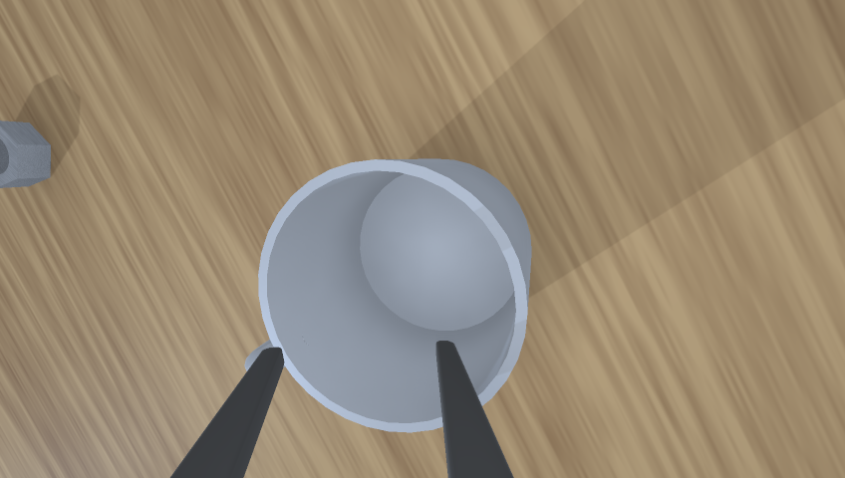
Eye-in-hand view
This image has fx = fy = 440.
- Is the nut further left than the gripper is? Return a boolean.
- True
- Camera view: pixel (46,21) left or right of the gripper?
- Left.
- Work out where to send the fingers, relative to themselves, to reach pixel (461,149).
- Right 3.9 centimetres / up 4.2 centimetres / forward 8.1 centimetres.
